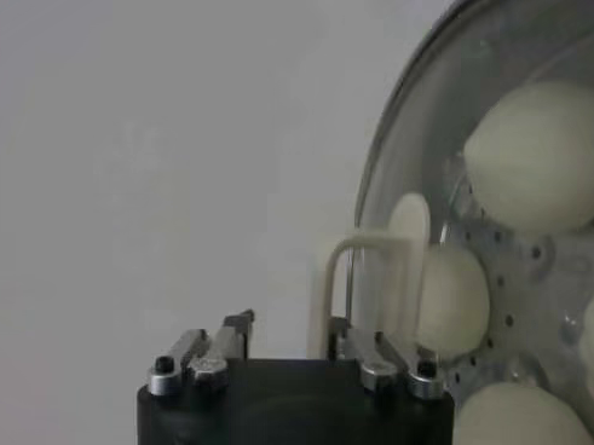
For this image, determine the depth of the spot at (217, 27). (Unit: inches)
17.9 inches
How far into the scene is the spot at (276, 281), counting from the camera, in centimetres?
47.8 centimetres
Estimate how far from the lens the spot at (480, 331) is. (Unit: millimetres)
263 millimetres
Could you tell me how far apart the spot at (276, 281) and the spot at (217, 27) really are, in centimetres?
30.5 centimetres
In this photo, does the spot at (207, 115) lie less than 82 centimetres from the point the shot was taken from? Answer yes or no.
yes
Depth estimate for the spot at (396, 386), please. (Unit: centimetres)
15.4 centimetres
